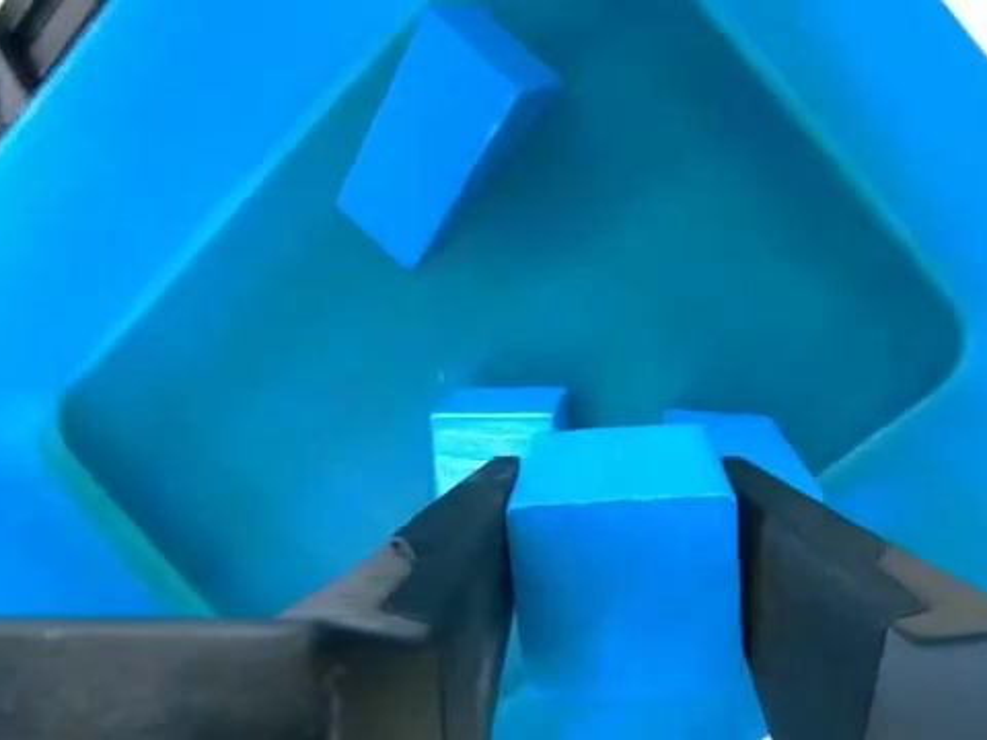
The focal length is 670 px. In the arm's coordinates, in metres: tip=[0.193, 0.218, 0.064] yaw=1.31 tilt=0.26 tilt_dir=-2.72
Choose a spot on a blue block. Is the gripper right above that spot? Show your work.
Blue block: at (619, 556)
Where the gripper would land: (625, 492)
Gap right in the picture ≈ 0.001 m
Gap up in the picture ≈ 0.000 m
Picture right, in the arm's axes = (cos(yaw), sin(yaw)) = (cos(1.31), sin(1.31)) = (0.258, 0.966)
Picture up, in the arm's axes = (-sin(yaw), cos(yaw)) = (-0.966, 0.258)
Move = gap right · picture right + gap up · picture up = 0.001 · (0.258, 0.966) + 0.000 · (-0.966, 0.258) = (0.000, 0.001) m
New position = tip + move = (0.193, 0.218) + (0.000, 0.001) = (0.193, 0.219) m
Distance to move = √(0.000² + 0.001²) = 0.001 m
Lined up (within 0.02 m)? 0.001 < 0.02, so yes
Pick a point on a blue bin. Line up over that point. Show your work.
Blue bin: at (889, 268)
Where the gripper would land: (625, 492)
Gap right in the picture ≈ 0.062 m
Gap up in the picture ≈ 0.037 m
Picture right, in the arm's axes = (cos(yaw), sin(yaw)) = (cos(1.31), sin(1.31)) = (0.258, 0.966)
Picture up, in the arm's axes = (-sin(yaw), cos(yaw)) = (-0.966, 0.258)
Move = gap right · picture right + gap up · picture up = 0.062 · (0.258, 0.966) + 0.037 · (-0.966, 0.258) = (-0.020, 0.069) m
New position = tip + move = (0.193, 0.218) + (-0.020, 0.069) = (0.173, 0.287) m
Distance to move = √((-0.020)² + 0.069²) = 0.072 m
Lined up before moving (within 0.02 m)? 0.072 ≥ 0.02, so no
